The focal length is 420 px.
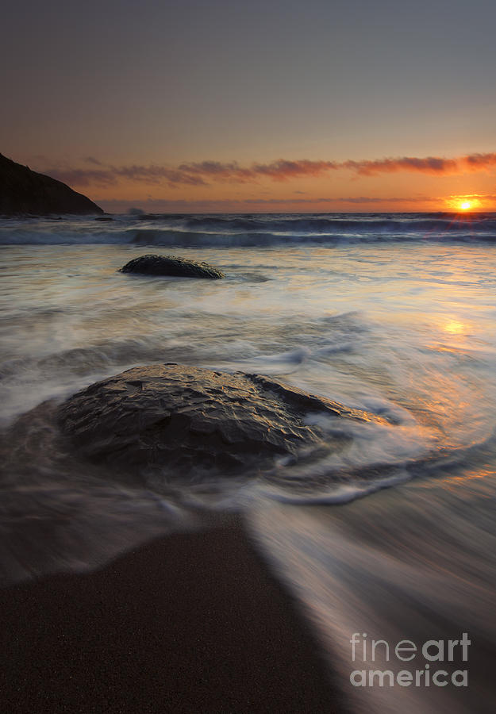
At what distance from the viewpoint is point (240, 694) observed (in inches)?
36.2

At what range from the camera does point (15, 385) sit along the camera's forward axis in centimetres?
278

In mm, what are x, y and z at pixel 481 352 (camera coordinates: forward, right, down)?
(3555, 1975, -37)

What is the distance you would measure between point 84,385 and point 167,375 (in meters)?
0.84

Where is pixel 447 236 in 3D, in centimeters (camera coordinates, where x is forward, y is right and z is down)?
(1905, 907, -545)

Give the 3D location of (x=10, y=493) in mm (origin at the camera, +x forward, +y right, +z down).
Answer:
(1627, -919, 530)

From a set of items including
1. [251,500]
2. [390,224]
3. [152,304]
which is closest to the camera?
[251,500]

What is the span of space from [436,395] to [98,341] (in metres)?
2.89

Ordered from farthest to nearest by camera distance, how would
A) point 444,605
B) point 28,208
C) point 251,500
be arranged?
point 28,208, point 251,500, point 444,605

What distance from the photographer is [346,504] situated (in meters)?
1.65

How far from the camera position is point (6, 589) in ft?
3.87

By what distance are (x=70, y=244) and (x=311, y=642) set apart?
17.5 metres

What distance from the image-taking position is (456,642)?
1109 mm

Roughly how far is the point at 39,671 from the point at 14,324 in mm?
4240

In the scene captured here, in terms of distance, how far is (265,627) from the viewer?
1.09 metres

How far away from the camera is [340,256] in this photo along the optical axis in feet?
42.0

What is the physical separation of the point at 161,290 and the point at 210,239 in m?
11.8

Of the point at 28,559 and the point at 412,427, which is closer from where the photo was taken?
the point at 28,559

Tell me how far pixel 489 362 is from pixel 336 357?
1.19 metres

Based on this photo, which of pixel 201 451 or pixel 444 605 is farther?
pixel 201 451

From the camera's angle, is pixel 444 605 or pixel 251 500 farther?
pixel 251 500

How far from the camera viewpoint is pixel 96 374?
3.08 m

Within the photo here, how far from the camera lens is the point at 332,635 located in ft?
3.60
